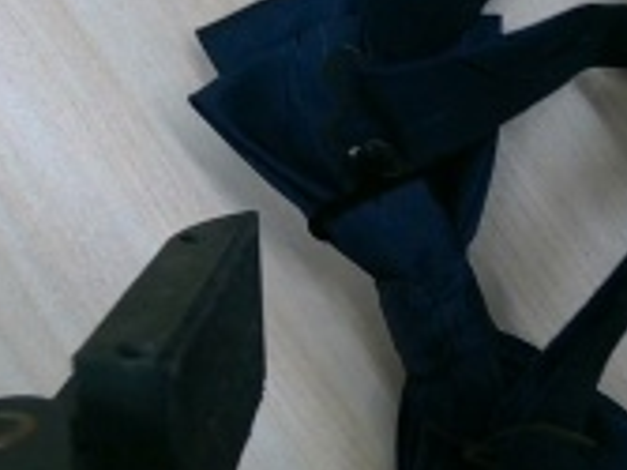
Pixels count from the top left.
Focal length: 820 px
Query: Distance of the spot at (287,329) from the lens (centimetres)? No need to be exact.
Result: Depth: 15 cm.
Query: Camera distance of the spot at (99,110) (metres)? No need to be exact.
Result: Close to 0.15 m.
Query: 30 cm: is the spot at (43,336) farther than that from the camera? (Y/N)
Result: N
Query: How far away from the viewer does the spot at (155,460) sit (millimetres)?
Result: Close to 71 mm.
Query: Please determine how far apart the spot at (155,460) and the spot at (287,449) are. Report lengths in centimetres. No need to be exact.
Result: ~8 cm
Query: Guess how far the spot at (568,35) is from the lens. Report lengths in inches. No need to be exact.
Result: Its depth is about 5 in.
